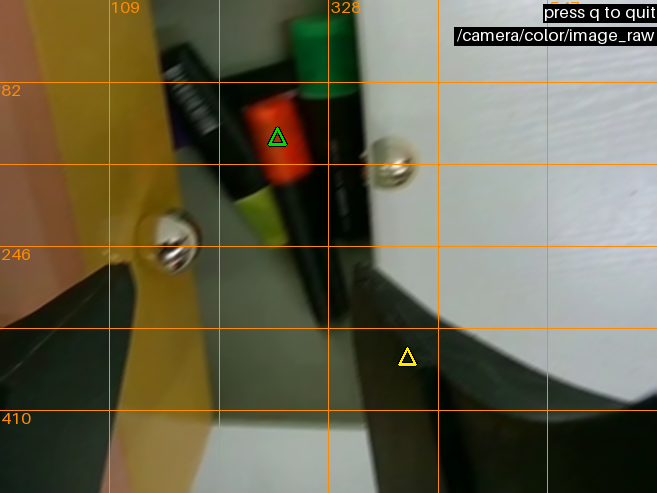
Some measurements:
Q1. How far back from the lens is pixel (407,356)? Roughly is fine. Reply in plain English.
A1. That's 9 centimetres.

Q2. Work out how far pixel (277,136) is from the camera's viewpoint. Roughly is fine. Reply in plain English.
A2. 27 centimetres, roughly.

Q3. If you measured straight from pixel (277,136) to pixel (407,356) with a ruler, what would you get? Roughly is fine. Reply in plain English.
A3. About 19 centimetres apart.

